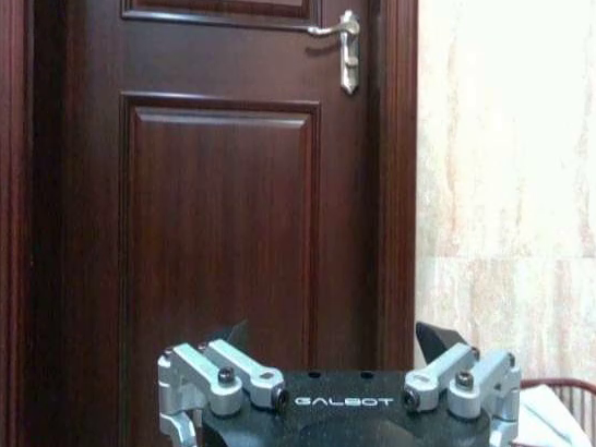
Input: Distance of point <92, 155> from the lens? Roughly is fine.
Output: Approx. 0.80m
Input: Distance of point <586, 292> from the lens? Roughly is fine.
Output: Approx. 0.77m
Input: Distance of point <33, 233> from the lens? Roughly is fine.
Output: Approx. 0.71m
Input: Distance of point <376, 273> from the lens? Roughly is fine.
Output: Approx. 0.77m
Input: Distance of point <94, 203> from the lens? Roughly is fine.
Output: Approx. 0.80m
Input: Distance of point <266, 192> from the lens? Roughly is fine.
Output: Approx. 0.83m
